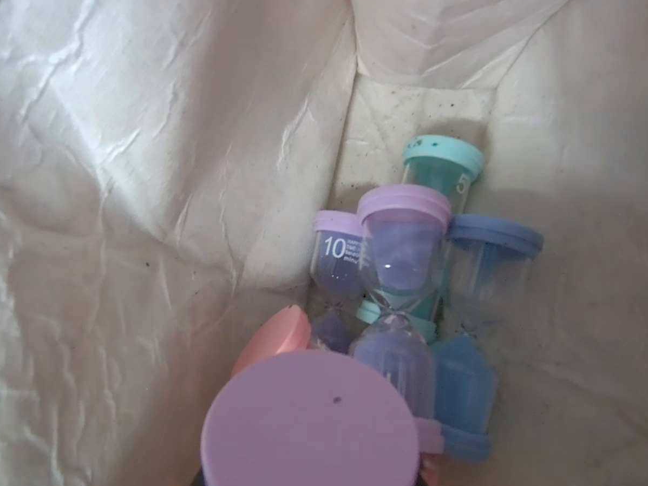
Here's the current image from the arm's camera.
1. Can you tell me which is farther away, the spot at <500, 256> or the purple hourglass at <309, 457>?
the spot at <500, 256>
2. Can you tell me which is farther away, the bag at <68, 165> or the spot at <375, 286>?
the spot at <375, 286>
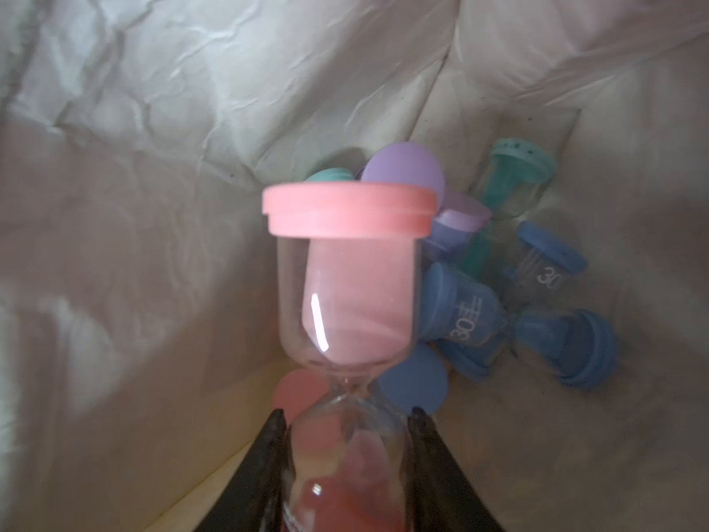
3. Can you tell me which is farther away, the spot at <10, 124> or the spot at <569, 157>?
the spot at <569, 157>
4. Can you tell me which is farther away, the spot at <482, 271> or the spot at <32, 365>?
the spot at <482, 271>
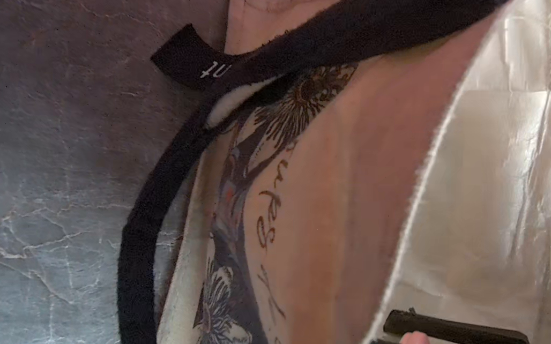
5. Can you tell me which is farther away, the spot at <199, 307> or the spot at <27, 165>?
the spot at <199, 307>
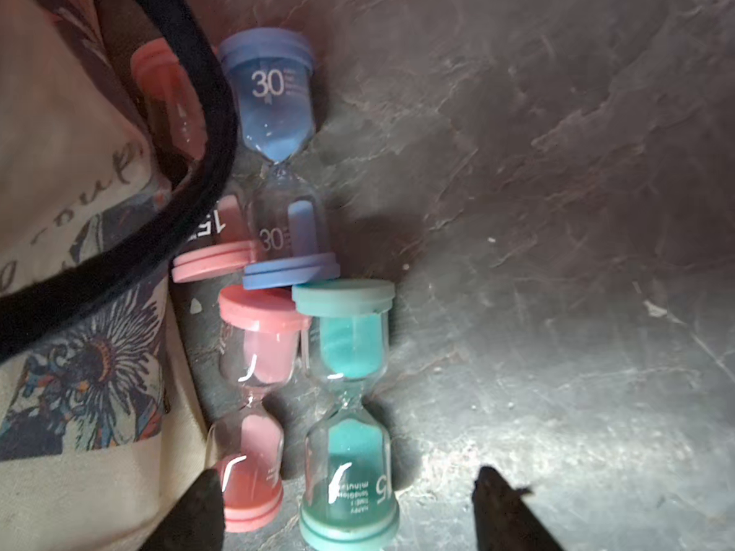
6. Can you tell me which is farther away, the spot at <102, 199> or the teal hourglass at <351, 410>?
the teal hourglass at <351, 410>
